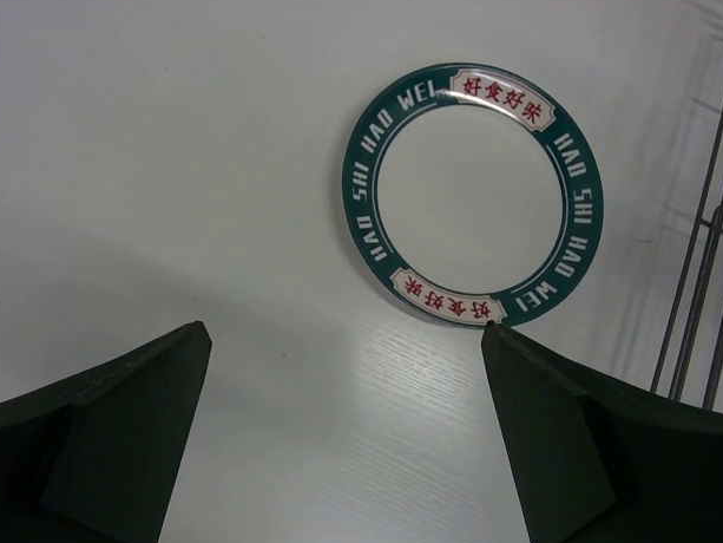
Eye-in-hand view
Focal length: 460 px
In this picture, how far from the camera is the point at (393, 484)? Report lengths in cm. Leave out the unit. 28.2
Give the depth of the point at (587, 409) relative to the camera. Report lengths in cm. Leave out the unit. 8.2
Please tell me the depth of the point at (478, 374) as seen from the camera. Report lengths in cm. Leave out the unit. 30.0
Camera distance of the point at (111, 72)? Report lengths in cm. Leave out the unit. 29.4
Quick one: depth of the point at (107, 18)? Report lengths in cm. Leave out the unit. 29.9
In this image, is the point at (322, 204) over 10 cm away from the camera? Yep
